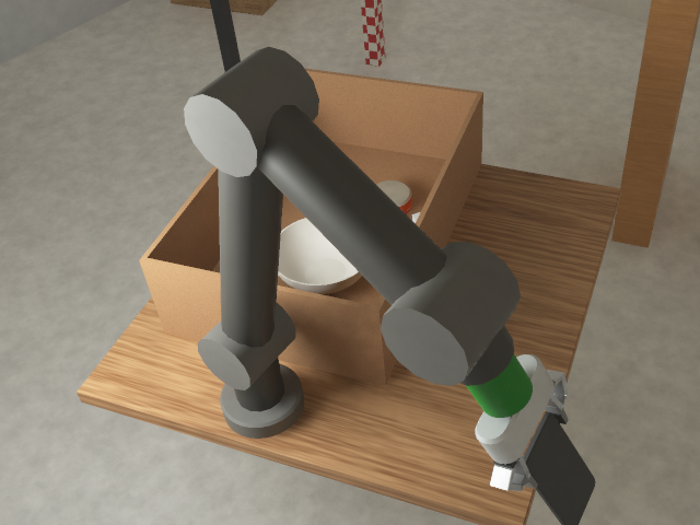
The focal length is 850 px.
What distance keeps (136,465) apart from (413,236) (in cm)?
166.6

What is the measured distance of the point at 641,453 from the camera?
7.001ft

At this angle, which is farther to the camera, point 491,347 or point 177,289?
point 177,289

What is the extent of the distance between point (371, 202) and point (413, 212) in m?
0.82

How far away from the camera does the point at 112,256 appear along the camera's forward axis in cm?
287.2

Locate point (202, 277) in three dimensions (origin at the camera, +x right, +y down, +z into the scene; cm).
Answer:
(-22.6, 2.3, 131.6)

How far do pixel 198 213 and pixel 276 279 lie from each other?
1.393 ft

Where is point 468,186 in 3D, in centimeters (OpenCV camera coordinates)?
(23.2, -14.8, 165.0)

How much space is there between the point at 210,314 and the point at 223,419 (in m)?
0.17

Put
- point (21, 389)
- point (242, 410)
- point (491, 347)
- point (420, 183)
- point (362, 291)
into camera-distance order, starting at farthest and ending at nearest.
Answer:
point (21, 389)
point (420, 183)
point (362, 291)
point (242, 410)
point (491, 347)

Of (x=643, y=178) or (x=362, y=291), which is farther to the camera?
(x=643, y=178)

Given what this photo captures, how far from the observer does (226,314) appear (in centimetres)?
113.1

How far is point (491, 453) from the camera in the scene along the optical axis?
2.906 feet

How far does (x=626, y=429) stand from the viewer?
7.186 ft

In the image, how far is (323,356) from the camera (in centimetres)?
134.2

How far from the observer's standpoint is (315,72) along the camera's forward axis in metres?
1.72

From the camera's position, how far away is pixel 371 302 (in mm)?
1467

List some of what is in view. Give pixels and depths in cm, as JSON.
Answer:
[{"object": "phone", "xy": [559, 471], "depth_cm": 97.9}]
